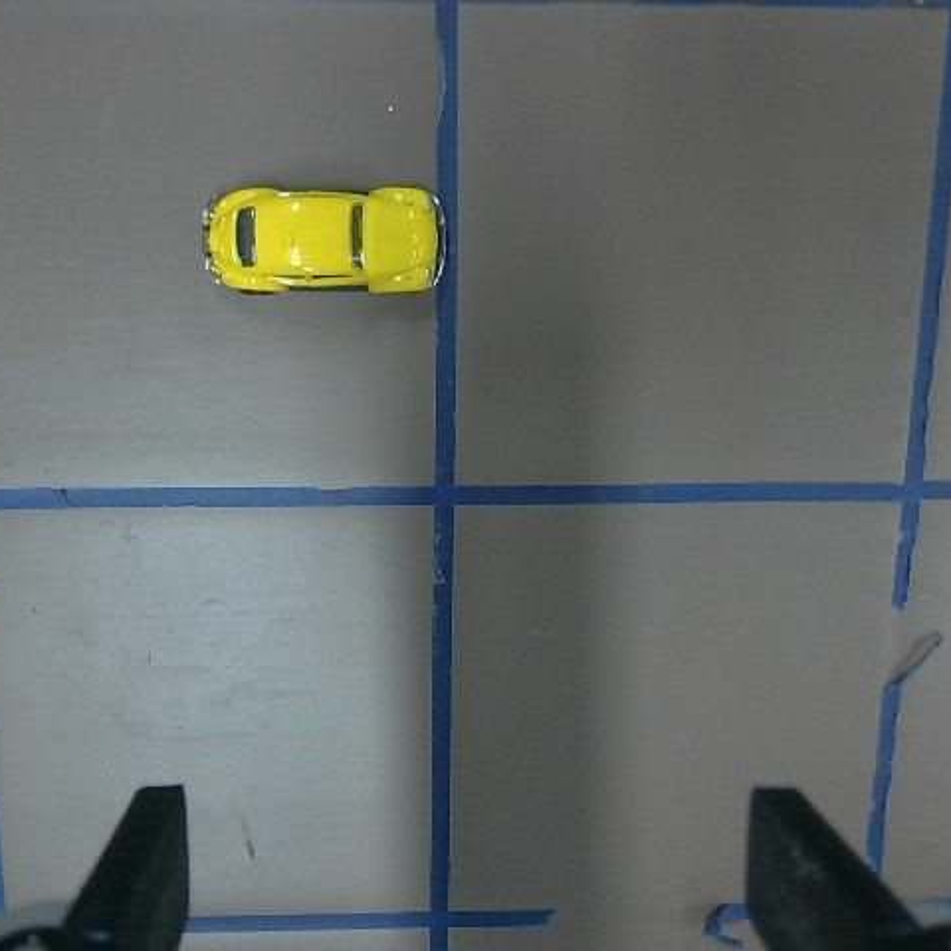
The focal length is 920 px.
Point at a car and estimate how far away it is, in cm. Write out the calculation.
Position in the image: (325, 240)
Opposite edges: (203, 240), (448, 240)
Apparent size = 448 - 203 = 245 px
Physical size ~ 11.5 cm
Distance from the camera = focal length * physical size / apparent size = 920 * 11.5 / 245 = 43.2 cm
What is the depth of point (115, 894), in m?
0.114
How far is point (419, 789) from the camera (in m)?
0.495
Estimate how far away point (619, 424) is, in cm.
46.3
